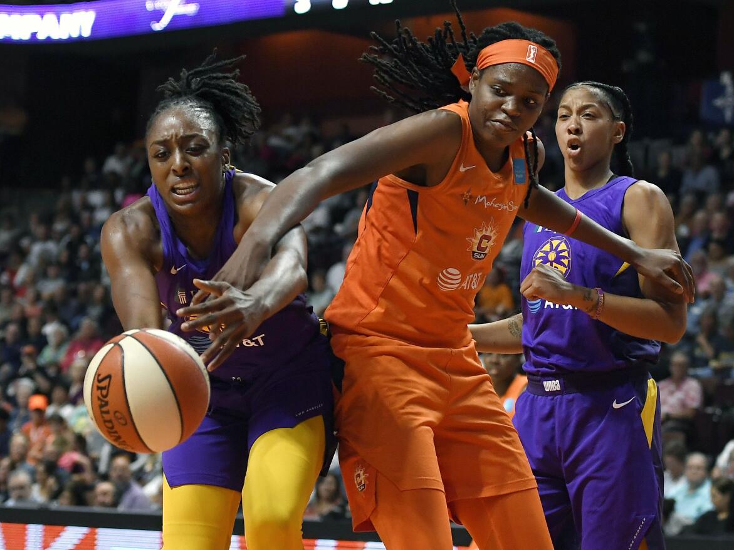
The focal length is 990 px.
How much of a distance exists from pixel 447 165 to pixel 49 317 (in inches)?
422

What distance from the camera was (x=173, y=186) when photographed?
3.04 meters

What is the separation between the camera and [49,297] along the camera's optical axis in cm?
1333

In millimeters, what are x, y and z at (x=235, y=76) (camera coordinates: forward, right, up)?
(3538, -470, 708)

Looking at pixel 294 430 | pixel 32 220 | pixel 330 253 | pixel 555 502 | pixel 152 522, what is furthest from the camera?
pixel 32 220

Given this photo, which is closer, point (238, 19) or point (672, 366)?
point (672, 366)

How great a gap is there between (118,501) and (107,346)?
604 centimetres

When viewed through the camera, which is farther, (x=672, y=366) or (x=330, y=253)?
(x=330, y=253)

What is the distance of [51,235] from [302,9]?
531 cm

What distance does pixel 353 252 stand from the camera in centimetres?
332

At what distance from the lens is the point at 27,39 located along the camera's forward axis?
1505 cm

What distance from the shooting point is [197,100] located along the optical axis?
3.23 meters

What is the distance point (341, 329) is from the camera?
3.26 meters

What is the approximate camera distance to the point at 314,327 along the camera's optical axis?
3273 millimetres

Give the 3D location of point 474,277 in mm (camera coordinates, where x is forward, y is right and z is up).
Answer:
(3215, 348, -9)

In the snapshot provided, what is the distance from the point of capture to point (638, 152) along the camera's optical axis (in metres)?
11.8

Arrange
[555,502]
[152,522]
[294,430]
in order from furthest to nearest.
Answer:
[152,522] > [555,502] > [294,430]

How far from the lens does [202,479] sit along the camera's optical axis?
2.99 metres

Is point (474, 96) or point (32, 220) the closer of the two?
point (474, 96)

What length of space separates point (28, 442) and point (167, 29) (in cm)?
652

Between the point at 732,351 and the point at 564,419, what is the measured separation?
16.7 feet

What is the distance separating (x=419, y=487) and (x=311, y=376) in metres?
0.49

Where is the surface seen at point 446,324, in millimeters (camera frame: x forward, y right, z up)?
(3207, 258, -161)
